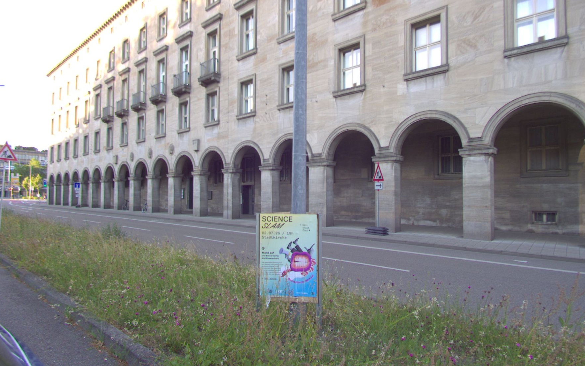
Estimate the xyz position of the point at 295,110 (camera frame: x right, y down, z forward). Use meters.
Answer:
(0.03, -0.76, 3.61)

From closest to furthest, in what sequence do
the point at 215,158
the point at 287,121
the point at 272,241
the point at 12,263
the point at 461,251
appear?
the point at 12,263, the point at 461,251, the point at 272,241, the point at 287,121, the point at 215,158

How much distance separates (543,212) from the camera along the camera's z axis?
14247 millimetres

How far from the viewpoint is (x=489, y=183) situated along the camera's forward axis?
40.3ft

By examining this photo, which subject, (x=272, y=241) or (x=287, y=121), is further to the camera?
(x=287, y=121)

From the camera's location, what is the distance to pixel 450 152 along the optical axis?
656 inches

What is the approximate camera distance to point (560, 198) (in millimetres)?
13713

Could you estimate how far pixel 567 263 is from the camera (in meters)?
9.13

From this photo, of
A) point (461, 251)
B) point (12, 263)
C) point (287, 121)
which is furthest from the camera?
point (287, 121)

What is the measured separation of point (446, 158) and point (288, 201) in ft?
34.2

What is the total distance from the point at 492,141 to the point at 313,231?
7.96 meters

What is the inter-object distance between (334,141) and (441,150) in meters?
5.39

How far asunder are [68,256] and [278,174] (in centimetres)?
1363

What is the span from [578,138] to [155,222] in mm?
22091

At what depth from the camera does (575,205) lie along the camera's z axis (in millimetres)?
13420

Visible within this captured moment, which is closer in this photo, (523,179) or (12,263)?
(12,263)

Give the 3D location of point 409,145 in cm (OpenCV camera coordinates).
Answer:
(618, -192, 1768)

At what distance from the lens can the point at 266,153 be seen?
19.6m

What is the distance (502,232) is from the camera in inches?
577

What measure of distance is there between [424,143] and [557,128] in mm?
5254

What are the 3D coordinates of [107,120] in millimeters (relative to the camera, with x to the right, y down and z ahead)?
(-19456, -6374, 34067)

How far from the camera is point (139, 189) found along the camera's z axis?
3136 cm

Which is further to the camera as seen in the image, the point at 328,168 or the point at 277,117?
the point at 277,117
